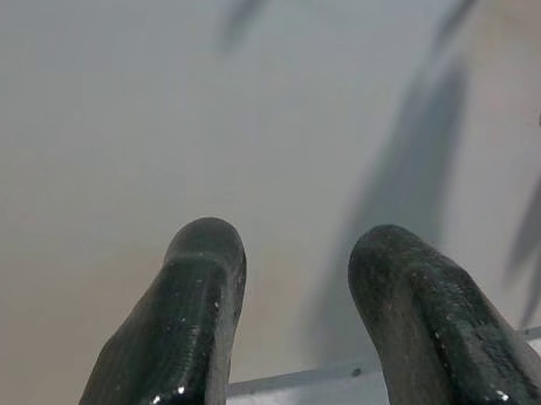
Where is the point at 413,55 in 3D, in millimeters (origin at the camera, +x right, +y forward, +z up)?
(40, 134, 41)

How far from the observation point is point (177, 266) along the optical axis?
0.242ft

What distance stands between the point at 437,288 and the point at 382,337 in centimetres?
2.0

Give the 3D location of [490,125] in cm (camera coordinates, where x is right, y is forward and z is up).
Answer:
(6.9, 15.0, 2.4)

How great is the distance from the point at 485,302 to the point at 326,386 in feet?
0.365

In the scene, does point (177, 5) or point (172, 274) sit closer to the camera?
point (172, 274)

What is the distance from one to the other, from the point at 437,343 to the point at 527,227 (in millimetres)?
131

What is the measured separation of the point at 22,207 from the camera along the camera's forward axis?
0.362 ft

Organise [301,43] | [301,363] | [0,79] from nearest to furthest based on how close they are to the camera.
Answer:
[0,79], [301,43], [301,363]

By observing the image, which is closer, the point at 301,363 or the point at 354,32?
the point at 354,32

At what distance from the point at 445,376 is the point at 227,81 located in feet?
0.274

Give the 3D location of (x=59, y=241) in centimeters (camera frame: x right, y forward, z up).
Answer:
(-5.2, 11.7, -1.0)

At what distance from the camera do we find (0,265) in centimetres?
11.4

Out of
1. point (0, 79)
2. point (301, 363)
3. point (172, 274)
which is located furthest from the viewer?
point (301, 363)

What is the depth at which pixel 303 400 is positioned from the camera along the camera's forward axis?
16.7 centimetres

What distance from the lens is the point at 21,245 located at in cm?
11.4

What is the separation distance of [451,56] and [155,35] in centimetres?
8.4

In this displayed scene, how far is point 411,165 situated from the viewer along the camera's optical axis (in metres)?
0.145

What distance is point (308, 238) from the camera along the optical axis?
14.2 centimetres

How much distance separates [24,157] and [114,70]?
0.028 meters

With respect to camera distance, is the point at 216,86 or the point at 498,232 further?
the point at 498,232

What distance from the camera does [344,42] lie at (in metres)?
0.126

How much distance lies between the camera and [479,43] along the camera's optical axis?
5.49 inches
